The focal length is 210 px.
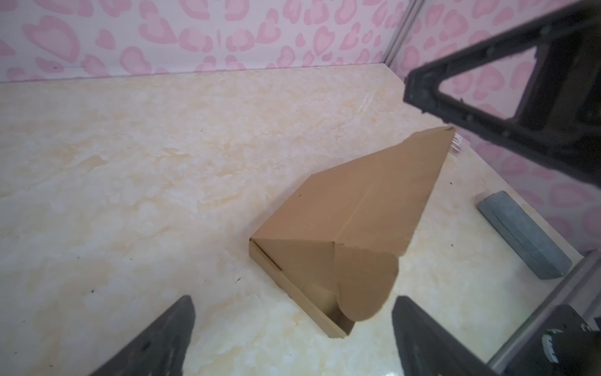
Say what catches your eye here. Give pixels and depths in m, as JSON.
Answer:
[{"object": "grey flat bar", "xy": [523, 234], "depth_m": 0.399}]

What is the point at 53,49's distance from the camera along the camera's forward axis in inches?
16.08

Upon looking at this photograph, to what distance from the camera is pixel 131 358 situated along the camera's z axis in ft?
0.203

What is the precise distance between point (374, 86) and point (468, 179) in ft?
1.163

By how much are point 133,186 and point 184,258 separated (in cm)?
14.4

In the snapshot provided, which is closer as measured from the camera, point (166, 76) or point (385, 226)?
point (385, 226)

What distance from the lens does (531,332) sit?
1.082 feet

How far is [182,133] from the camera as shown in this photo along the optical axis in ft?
1.341

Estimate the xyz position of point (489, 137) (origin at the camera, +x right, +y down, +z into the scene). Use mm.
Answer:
(93, -22, 100)

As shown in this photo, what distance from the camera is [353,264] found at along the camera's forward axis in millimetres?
138

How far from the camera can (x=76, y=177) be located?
1.061 feet

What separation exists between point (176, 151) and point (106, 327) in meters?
0.254

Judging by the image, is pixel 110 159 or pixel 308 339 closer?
pixel 308 339

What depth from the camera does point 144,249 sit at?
0.947 feet

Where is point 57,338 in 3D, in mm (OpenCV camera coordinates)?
(-253, 152, 226)

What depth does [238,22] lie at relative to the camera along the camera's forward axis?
507mm

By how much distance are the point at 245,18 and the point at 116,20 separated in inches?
10.31

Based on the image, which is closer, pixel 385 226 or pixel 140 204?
pixel 385 226
